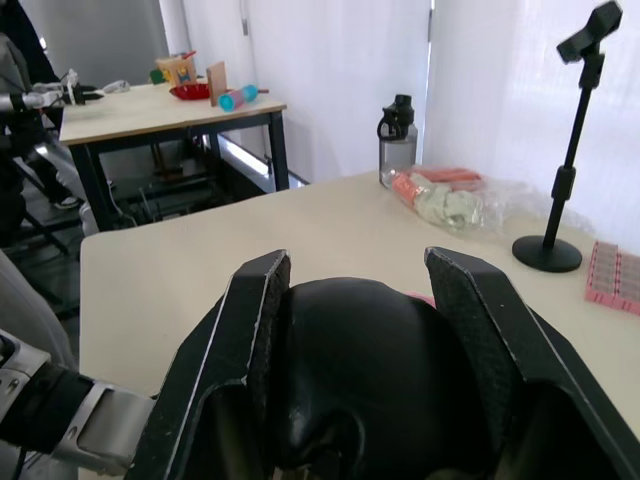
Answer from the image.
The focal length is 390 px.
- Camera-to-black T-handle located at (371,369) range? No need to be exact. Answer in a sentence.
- The camera is separated from the black T-handle located at (371,369) by 67 millimeters.
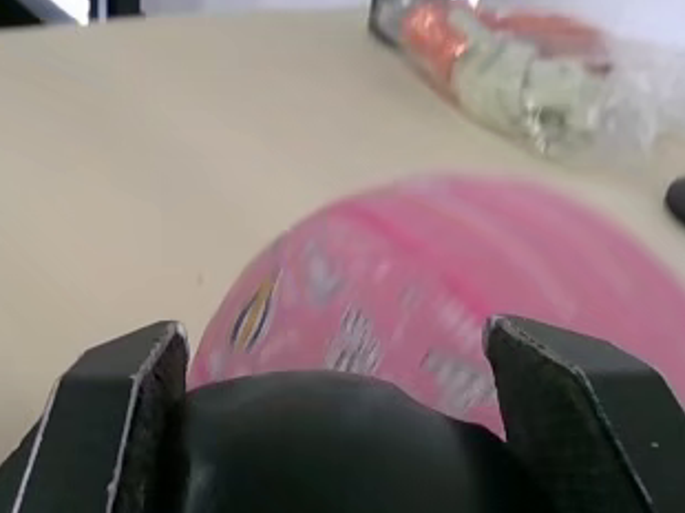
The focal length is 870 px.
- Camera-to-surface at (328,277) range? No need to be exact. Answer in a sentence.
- The camera is separated from the surface at (328,277) by 246 millimeters.
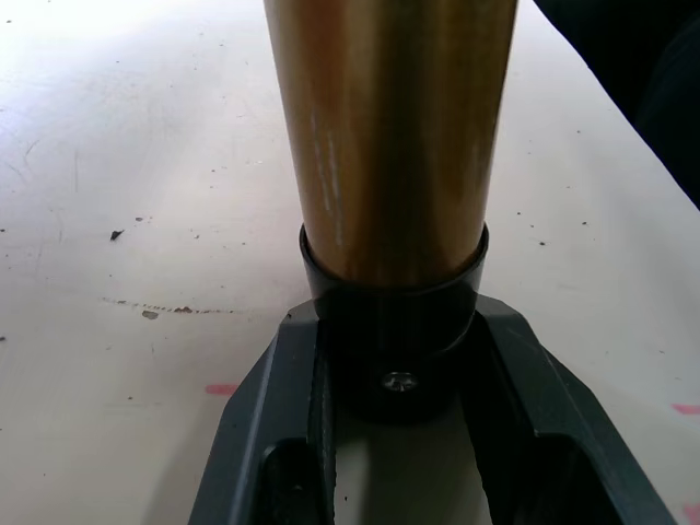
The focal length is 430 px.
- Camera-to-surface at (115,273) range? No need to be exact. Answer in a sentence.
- The camera is separated from the surface at (115,273) by 120 millimeters.
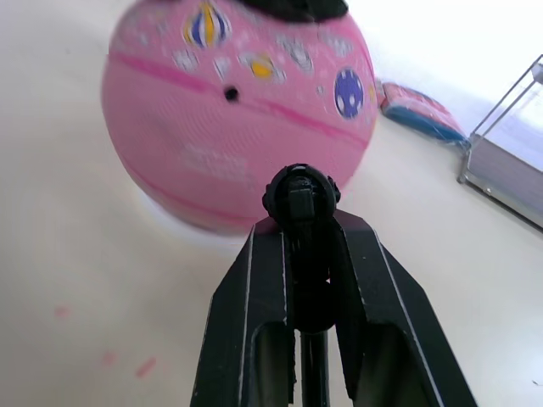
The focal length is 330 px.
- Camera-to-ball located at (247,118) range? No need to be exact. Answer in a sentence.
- The camera is separated from the ball located at (247,118) by 159 millimeters.
